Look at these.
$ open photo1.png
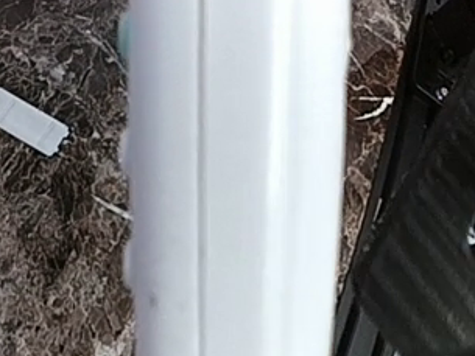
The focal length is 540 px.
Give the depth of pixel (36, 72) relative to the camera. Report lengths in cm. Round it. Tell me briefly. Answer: The camera sees pixel (36, 72) at a depth of 33 cm.
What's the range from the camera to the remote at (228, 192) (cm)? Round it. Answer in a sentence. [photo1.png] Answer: The remote at (228, 192) appears at a camera distance of 4 cm.
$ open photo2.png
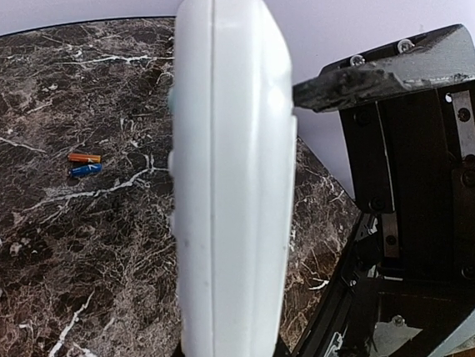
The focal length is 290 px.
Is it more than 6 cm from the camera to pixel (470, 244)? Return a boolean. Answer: True
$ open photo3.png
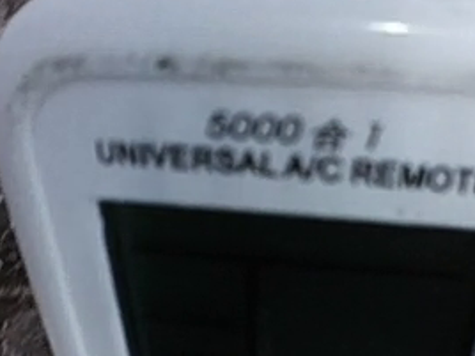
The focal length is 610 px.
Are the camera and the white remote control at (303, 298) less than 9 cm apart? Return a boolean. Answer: True
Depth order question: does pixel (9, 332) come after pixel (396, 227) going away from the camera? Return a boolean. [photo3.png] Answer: True
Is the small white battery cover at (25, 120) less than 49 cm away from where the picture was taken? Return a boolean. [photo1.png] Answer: True
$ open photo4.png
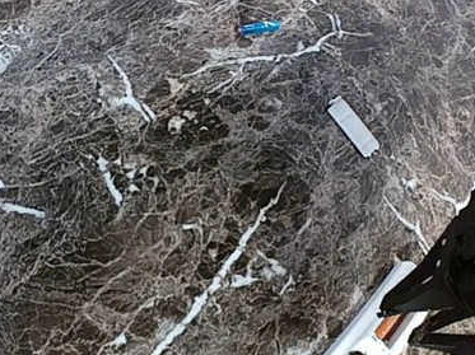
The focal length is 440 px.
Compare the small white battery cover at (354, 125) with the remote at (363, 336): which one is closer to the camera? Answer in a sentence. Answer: Looking at the small white battery cover at (354, 125) and the remote at (363, 336), the camera sits closer to the remote.
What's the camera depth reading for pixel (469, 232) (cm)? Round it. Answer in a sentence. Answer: The distance between the camera and pixel (469, 232) comes out to 21 cm.
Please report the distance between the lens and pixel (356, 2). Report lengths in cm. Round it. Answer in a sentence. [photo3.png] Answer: Judging by eye, pixel (356, 2) is 4 cm from the camera.
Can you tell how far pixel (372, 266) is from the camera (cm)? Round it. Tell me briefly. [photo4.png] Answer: The camera is separated from pixel (372, 266) by 35 cm.
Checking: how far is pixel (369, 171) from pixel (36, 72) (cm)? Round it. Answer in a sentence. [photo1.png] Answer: Pixel (36, 72) lies at a distance from pixel (369, 171) of about 26 cm.
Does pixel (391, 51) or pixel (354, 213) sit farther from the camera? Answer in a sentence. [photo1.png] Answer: Between pixel (354, 213) and pixel (391, 51), the one that lies farther from the camera is pixel (391, 51).
